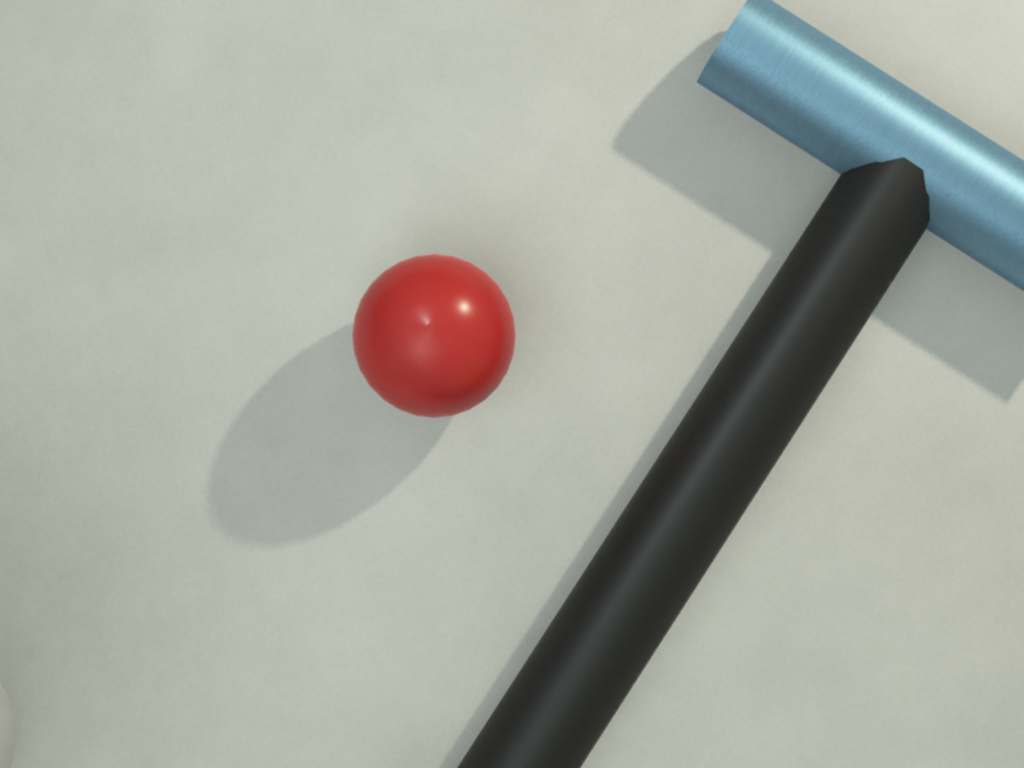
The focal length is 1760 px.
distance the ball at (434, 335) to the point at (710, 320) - 7.9 centimetres
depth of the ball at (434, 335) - 40.6 centimetres
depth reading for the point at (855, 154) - 42.6 centimetres
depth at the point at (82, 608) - 44.0 centimetres
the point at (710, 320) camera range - 44.5 centimetres
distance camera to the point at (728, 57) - 42.6 centimetres
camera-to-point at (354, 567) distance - 44.1 centimetres
